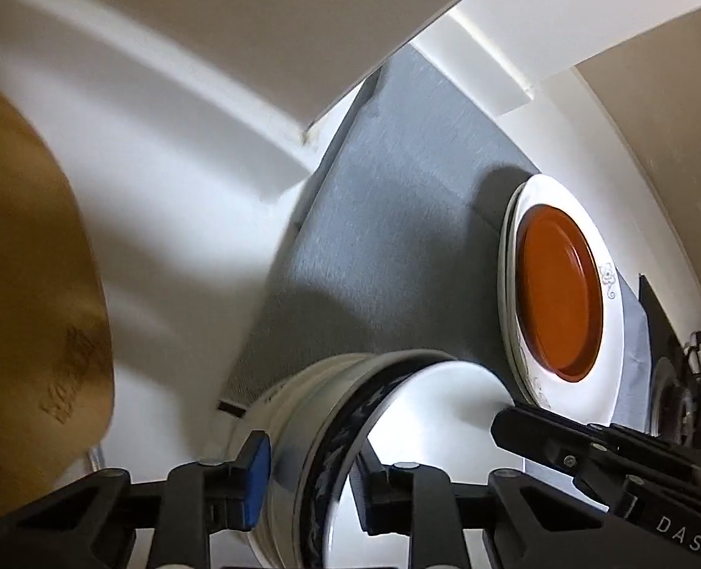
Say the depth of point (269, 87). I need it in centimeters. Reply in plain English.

Relative to the camera, point (269, 87) sits at a depth of 17.1cm.

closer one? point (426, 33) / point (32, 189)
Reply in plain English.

Between point (426, 33) and point (32, 189), the one that comes first in depth is point (32, 189).

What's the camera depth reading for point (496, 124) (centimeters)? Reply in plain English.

The range from the camera to point (496, 124) is 40.5cm.

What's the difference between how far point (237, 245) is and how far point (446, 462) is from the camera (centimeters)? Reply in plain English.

Point (237, 245) is farther from the camera than point (446, 462) by 5.6cm.

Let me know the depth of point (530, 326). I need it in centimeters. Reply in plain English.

Looking through the camera, point (530, 326) is about 33.0cm away.

